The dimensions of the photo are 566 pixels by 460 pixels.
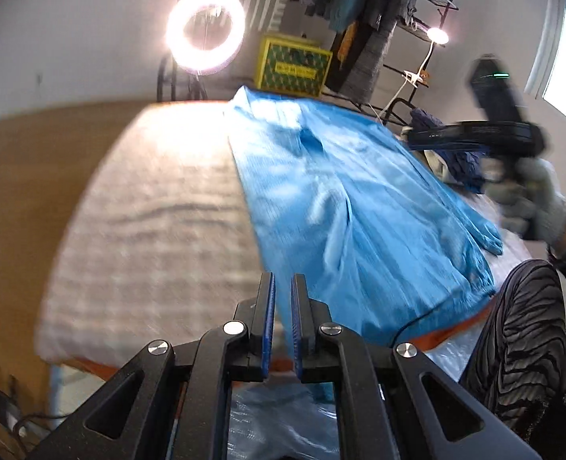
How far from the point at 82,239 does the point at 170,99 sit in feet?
3.750

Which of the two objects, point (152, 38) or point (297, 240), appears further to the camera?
point (152, 38)

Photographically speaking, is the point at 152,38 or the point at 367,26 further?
the point at 152,38

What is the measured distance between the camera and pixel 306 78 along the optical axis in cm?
105.3

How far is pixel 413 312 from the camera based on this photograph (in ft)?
0.912

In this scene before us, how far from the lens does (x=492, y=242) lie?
1.426 feet

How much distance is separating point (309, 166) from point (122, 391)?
448mm

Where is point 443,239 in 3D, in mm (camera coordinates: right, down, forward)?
(303, 21, 391)

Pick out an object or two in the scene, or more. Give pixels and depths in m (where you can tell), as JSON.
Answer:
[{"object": "yellow-and-green box", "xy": [291, 67], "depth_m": 1.000}, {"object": "pale checked cloth", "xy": [154, 222], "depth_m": 0.314}, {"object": "large blue garment", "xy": [345, 206], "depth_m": 0.386}, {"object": "glowing ring light", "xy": [205, 31]}, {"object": "grey knitted glove", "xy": [536, 202]}]

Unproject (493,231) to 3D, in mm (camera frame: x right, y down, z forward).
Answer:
(545, 11, 462)

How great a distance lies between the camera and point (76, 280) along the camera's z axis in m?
0.225

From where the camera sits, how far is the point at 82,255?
0.249 metres

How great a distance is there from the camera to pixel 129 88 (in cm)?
120.2

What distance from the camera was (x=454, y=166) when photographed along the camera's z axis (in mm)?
565

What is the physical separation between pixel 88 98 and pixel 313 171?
5.808 feet

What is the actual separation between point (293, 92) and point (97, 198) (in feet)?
3.548

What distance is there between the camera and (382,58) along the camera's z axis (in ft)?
2.895

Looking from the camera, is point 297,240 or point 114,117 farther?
point 114,117
